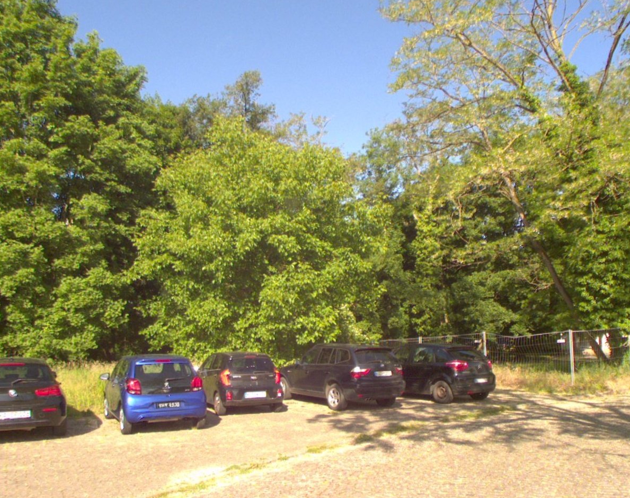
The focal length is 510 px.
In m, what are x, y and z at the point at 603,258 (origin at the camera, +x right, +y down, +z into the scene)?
(10.07, 0.44, 19.07)

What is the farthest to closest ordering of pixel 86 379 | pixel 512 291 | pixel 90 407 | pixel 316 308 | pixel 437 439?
1. pixel 512 291
2. pixel 316 308
3. pixel 86 379
4. pixel 90 407
5. pixel 437 439

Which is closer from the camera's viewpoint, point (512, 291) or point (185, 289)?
point (185, 289)

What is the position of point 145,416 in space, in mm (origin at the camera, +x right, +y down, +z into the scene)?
(-3110, 2994, 8847)

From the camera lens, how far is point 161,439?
834 cm

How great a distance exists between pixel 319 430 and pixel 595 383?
457 inches

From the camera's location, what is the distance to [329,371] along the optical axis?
12.9m

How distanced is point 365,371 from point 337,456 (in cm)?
547

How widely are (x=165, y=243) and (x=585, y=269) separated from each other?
1574 centimetres

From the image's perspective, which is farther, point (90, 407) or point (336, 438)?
point (90, 407)

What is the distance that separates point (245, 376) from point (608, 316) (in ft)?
47.4

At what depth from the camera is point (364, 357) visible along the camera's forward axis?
12504mm

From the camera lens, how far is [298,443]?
8157 millimetres

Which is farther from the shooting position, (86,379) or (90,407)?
(86,379)

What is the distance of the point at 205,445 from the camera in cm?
782

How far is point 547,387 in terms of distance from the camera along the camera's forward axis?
1731 centimetres

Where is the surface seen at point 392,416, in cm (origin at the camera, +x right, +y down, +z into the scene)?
(176, 374, 1137)

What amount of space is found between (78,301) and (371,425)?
14338 millimetres

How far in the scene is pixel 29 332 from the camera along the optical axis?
2034 centimetres

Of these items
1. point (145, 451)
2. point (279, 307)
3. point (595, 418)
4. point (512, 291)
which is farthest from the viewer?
point (512, 291)

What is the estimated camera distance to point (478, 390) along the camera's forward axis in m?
13.8

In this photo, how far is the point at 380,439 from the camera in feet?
27.8

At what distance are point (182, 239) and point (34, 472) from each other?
1446cm
